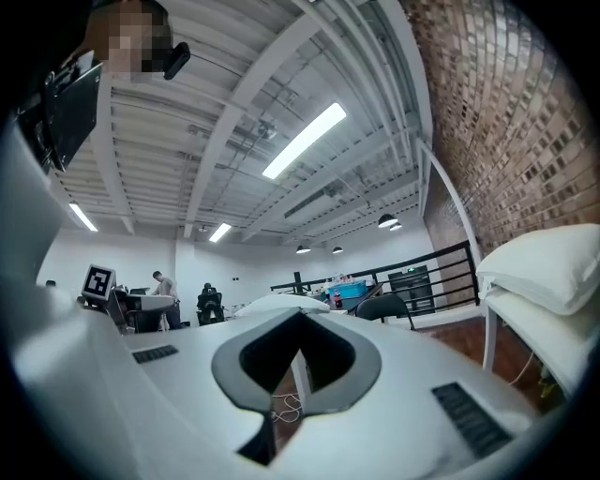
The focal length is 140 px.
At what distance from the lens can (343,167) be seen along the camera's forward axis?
230.4cm

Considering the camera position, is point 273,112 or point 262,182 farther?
point 262,182

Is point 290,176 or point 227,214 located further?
point 227,214

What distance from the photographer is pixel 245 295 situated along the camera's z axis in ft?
15.010

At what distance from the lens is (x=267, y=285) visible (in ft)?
17.382

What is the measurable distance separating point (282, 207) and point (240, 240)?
8.470 ft

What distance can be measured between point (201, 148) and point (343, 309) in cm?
271.4

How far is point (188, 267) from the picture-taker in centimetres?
347.9

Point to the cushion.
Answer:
[280,303]

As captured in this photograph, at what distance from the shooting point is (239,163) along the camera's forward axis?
2.138 m

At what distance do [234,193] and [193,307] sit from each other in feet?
11.116

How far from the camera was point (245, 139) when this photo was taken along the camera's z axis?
1732 mm

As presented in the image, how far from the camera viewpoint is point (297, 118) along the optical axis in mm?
1588

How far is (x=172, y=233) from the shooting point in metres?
3.487

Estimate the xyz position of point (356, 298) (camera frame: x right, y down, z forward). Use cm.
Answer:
(61.6, 67.9, 138.7)

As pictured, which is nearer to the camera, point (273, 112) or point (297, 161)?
point (273, 112)

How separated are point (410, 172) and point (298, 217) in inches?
130.18

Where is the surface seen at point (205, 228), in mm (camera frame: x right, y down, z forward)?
(-2315, -182, 3115)
